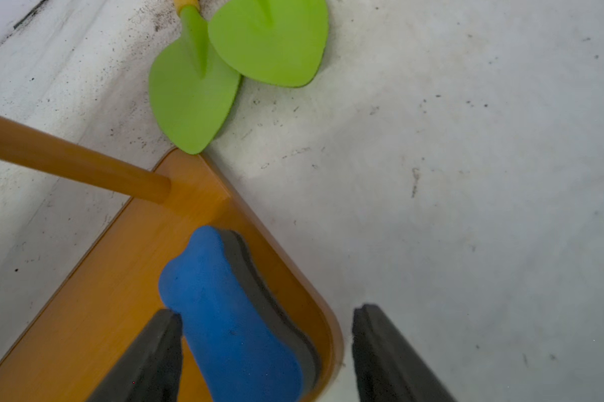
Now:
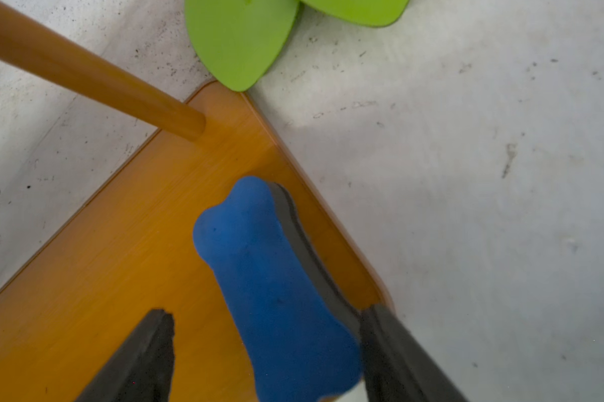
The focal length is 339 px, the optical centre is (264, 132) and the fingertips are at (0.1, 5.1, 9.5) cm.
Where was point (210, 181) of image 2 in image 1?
[177, 238]
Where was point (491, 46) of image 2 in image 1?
[392, 90]
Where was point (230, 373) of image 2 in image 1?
out of view
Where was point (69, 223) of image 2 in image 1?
[54, 298]
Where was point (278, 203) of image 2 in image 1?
[229, 245]
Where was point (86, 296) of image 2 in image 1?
[70, 367]
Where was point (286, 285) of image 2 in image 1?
[236, 317]
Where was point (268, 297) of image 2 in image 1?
[221, 331]
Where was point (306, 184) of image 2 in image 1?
[256, 227]
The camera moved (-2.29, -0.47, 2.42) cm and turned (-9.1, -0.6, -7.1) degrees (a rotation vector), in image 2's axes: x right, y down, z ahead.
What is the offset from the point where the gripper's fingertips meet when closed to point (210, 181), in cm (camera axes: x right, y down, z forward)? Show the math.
Same point in image 1: (177, 238)
Lens distortion: small
Without the rotation = (177, 238) rotated by (9.1, 0.6, 7.1) degrees = (175, 170)
Parallax in x = 175 − 210 = -35 px
Pixels from centre = 175 − 264 = -89 px
Depth = (focal length × move right − pixels from centre × move ahead) ÷ parallax = (339 × (-2.29) − (-89) × 2.42) ÷ (-35) = (-776.31 − (-215.38)) ÷ (-35) = -560.93 ÷ (-35) = 16.0 cm
Right of the camera = (x − centre x) × depth ÷ focal length = (210 − 264) × 16.0 ÷ 339 = -2.5 cm
Down from the camera = (y − centre y) × depth ÷ focal length = (181 − 132) × 16.0 ÷ 339 = 2.3 cm
From the fingertips = (right, down, depth) − fingertips = (-2.5, 2.3, 16.0) − (0.1, 5.1, 9.5) = (-2.6, -2.8, 6.5) cm
Is that point where the fingertips would close? no
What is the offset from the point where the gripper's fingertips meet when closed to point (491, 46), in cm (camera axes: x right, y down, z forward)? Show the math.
Same point in image 1: (392, 90)
Lens distortion: small
Without the rotation = (392, 90) rotated by (9.1, 0.6, 7.1) degrees = (408, 51)
Parallax in x = 408 − 491 = -83 px
Pixels from centre = 408 − 264 = 144 px
Depth = (focal length × move right − pixels from centre × move ahead) ÷ parallax = (339 × (-2.29) − 144 × 2.42) ÷ (-83) = (-776.31 − 348.48) ÷ (-83) = -1124.79 ÷ (-83) = 13.6 cm
Right of the camera ≈ 9.2 cm
Down from the camera ≈ -3.2 cm
From the fingertips = (right, down, depth) − fingertips = (9.2, -3.2, 13.6) − (0.1, 5.1, 9.5) = (9.1, -8.3, 4.1) cm
Is that point where the fingertips would close? no
